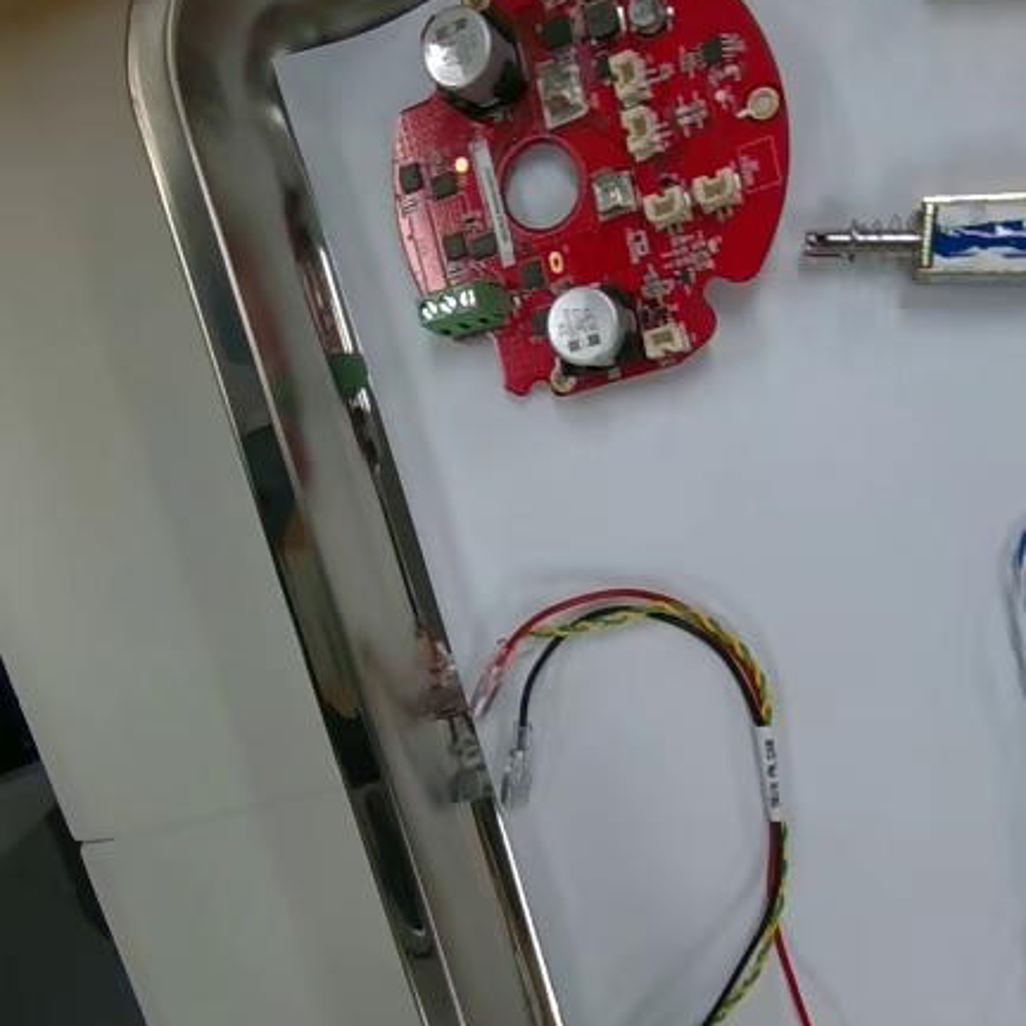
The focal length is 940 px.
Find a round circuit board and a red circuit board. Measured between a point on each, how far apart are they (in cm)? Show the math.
Round circuit board: pixel (675, 129), depth ≈ 19.1 cm
Red circuit board: pixel (706, 77), depth ≈ 18.8 cm
Gap in the image plane ≈ 1.1 cm
Depth gap = 19.1 - 18.8 = 0.3 cm
Total distance = √(gap in the image plane² + depth gap²) = √(1.1² + 0.3²) = 1.1 cm
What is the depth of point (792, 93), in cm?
19.8
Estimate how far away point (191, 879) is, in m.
0.27
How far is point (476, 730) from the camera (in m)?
0.24
